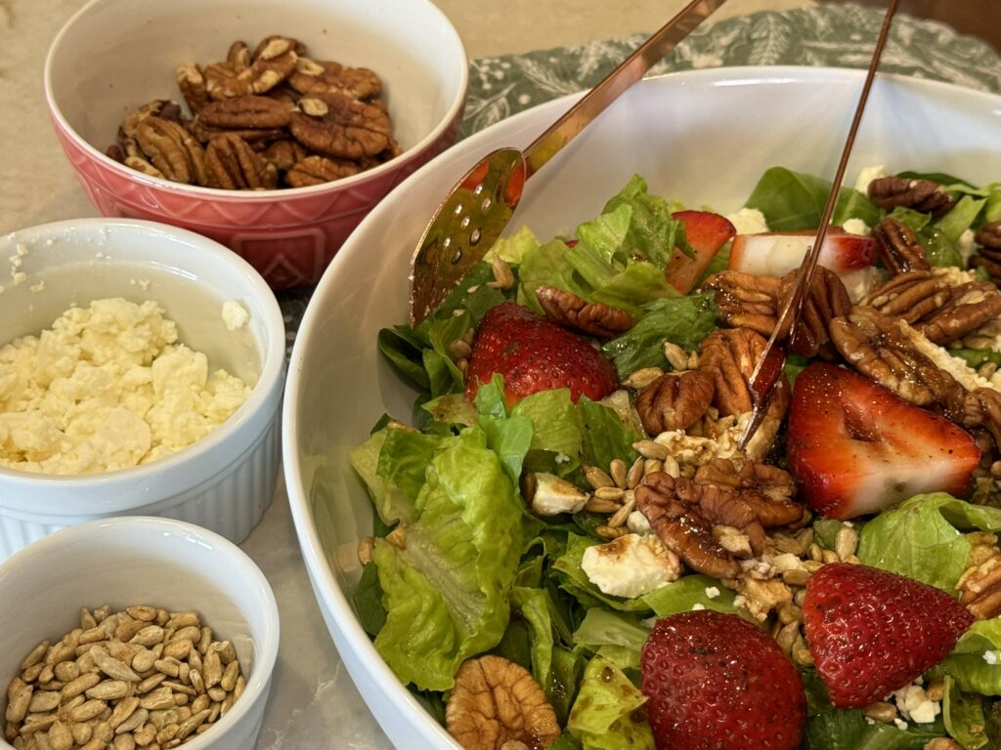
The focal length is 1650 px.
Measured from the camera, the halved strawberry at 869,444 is 16.0in away.
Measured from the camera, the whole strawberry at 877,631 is 14.1in away.
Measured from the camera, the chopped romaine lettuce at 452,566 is 15.3in away.
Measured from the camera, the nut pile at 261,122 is 19.4in away.
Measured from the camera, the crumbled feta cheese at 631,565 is 15.0in away.
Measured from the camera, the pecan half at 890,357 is 16.7in away.
